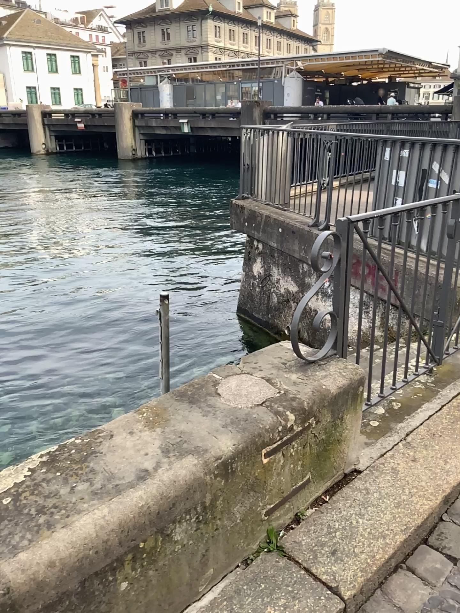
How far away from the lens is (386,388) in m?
2.79

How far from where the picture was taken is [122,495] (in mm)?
1363

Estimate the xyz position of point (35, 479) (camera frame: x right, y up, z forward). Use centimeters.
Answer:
(-54, -50, 142)

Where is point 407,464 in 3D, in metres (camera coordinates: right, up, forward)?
(0.77, -0.71, 2.19)

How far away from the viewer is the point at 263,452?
1.70 metres

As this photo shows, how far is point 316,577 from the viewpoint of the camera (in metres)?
1.67

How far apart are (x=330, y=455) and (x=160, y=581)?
0.87 metres

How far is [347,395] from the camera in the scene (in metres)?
2.03

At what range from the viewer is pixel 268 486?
69.6 inches

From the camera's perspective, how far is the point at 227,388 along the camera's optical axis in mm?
1899

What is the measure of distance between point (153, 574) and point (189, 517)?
0.58 feet

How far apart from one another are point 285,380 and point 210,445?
488 millimetres

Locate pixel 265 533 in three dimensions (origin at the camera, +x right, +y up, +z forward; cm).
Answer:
(13, -82, 179)

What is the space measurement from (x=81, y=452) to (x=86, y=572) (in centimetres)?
36

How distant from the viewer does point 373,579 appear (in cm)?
173

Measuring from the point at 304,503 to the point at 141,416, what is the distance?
74 centimetres

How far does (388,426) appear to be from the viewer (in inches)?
97.2
